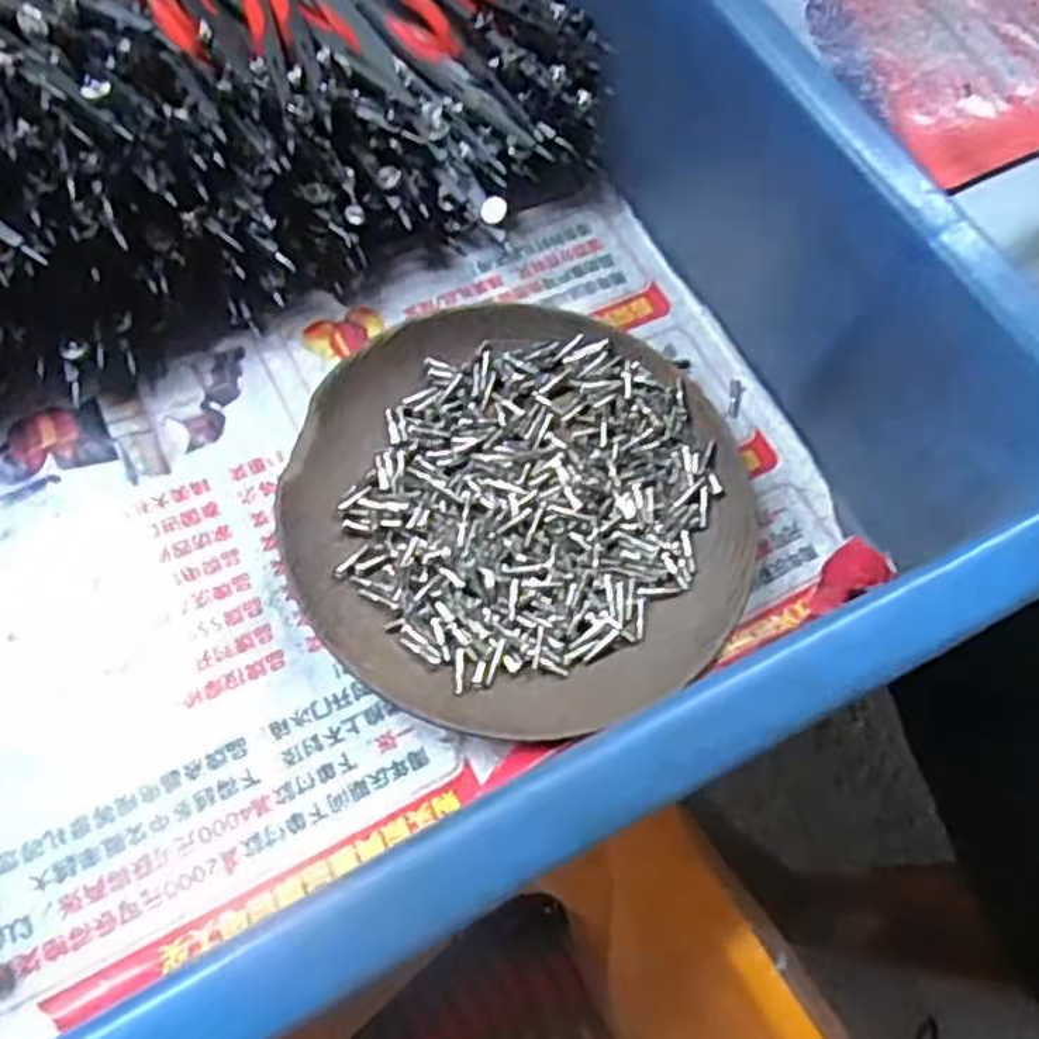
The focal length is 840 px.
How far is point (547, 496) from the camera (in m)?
0.208
